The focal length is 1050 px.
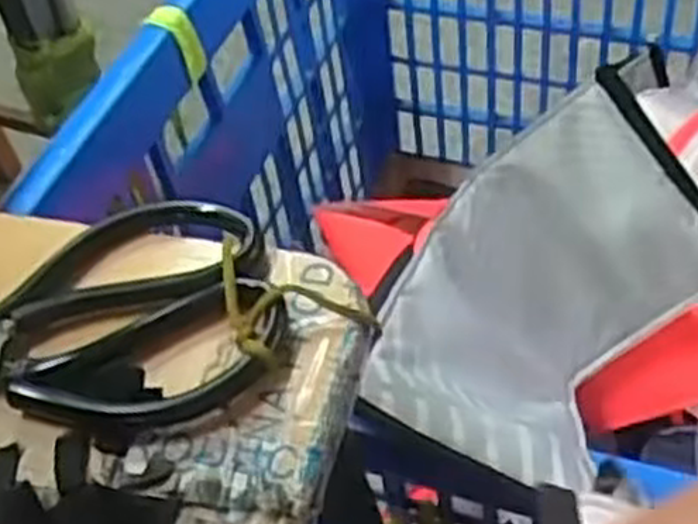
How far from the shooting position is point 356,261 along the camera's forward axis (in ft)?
2.949

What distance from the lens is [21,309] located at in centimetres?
40.0

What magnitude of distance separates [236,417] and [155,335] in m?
0.046

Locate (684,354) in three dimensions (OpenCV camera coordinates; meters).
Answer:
(0.190, 0.052, 0.588)

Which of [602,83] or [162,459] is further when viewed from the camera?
[602,83]

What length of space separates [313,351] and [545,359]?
0.731 ft

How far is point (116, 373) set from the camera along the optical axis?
15.09 inches

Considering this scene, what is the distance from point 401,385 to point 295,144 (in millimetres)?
604

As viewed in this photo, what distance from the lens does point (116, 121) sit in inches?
33.58

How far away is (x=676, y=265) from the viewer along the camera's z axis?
1.844 feet

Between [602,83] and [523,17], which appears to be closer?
[602,83]

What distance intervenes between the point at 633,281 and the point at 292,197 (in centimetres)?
52.6

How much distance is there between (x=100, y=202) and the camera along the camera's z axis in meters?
0.891

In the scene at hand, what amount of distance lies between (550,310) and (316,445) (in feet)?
0.783

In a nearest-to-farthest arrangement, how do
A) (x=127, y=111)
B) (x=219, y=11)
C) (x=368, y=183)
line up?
1. (x=127, y=111)
2. (x=219, y=11)
3. (x=368, y=183)

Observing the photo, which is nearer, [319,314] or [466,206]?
[319,314]

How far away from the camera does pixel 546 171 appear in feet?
1.845

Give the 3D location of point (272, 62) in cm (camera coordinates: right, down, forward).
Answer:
(-6.9, -18.3, 97.1)

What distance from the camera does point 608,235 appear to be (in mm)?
557

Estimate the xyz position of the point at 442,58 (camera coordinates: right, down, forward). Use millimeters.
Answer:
(100, -217, 1124)

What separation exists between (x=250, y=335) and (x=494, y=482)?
144 millimetres

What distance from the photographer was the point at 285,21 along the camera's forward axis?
97.7cm

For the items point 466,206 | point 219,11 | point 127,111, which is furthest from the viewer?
point 219,11
